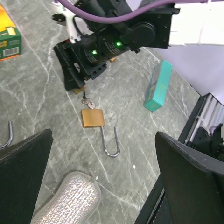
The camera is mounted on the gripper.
In the left-right direction, how far is the open padlock at (93, 117) from the fingers in inches?
Answer:
left 1.6 inches
After a 17 inches push forward along its pointing axis, is the end effector still shy of the open padlock at (93, 117)?
Answer:
no
